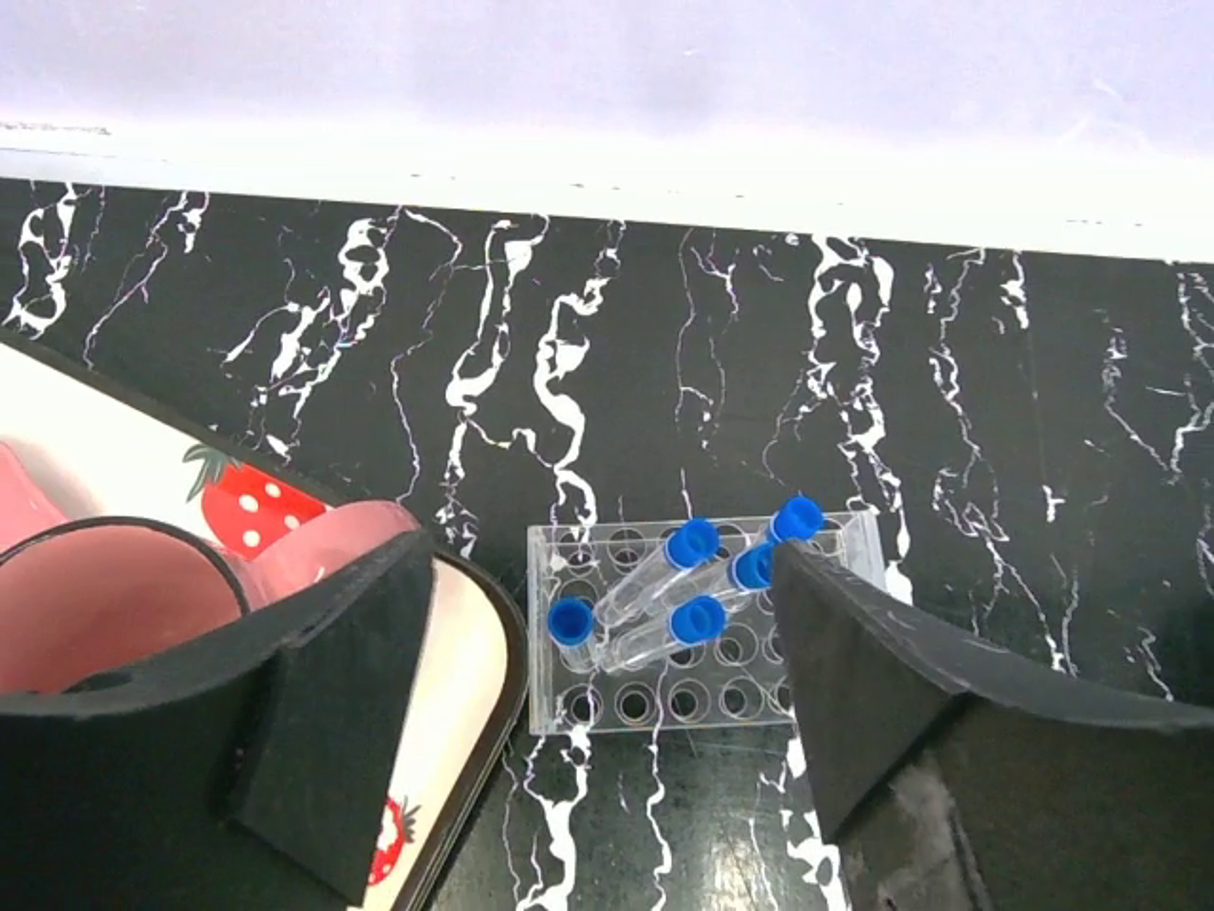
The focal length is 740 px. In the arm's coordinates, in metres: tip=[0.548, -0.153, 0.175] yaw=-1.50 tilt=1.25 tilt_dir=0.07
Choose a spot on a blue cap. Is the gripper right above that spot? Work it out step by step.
Blue cap: at (693, 545)
Going straight down, the gripper lands at: (599, 656)
Offset right in the image ~ 0.028 m
Offset up in the image ~ 0.023 m
Image right, in the arm's axes = (cos(yaw), sin(yaw)) = (cos(-1.50), sin(-1.50)) = (0.071, -0.997)
Image up, in the arm's axes = (-sin(yaw), cos(yaw)) = (0.997, 0.071)
Move = offset right * image right + offset up * image up = 0.028 * (0.071, -0.997) + 0.023 * (0.997, 0.071) = (0.025, -0.026) m
Goal = tip + move = (0.548, -0.153) + (0.025, -0.026) = (0.573, -0.179) m
Length of the move = sqrt(0.025**2 + (-0.026)**2) = 0.036 m
Lined up (within 0.02 m)? 0.036 >= 0.02, so no
